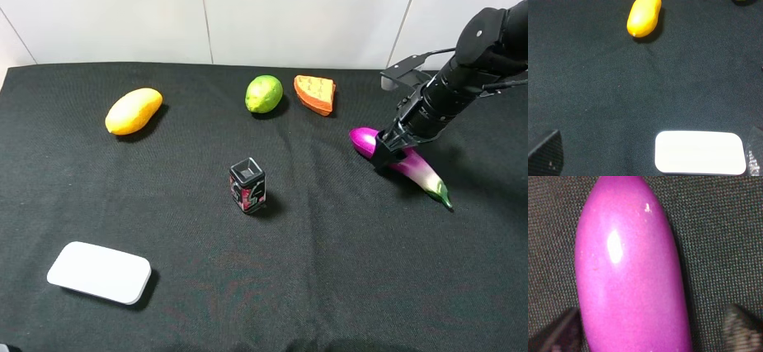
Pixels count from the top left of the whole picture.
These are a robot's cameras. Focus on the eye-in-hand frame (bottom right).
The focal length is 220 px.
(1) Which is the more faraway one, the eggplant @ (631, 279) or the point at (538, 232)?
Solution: point at (538, 232)
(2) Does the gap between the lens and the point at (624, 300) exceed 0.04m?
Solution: yes
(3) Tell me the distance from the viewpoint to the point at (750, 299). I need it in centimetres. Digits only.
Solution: 13.1
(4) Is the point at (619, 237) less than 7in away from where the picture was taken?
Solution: yes
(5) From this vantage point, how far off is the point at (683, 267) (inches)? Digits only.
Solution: 5.1
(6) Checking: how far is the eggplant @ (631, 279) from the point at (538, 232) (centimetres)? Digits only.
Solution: 7.2
